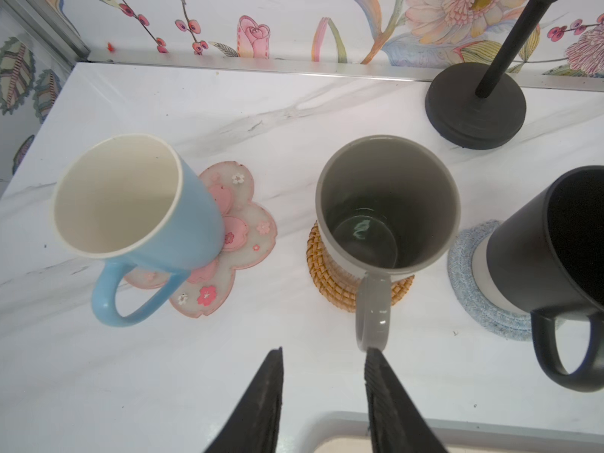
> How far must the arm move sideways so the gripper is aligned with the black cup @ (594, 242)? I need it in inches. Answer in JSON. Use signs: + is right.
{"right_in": 7.9}
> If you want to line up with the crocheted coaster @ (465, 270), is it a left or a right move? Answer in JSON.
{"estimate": "right"}
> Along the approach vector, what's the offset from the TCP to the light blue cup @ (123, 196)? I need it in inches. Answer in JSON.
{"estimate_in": 5.0}
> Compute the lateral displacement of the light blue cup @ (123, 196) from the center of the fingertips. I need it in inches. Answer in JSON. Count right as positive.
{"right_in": -6.2}
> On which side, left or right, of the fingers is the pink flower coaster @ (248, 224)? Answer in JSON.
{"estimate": "left"}
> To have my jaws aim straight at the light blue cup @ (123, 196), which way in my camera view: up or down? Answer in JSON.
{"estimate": "up"}
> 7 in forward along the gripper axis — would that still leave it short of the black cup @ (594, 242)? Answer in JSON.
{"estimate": false}
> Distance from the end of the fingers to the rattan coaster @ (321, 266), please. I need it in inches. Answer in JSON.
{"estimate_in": 6.0}
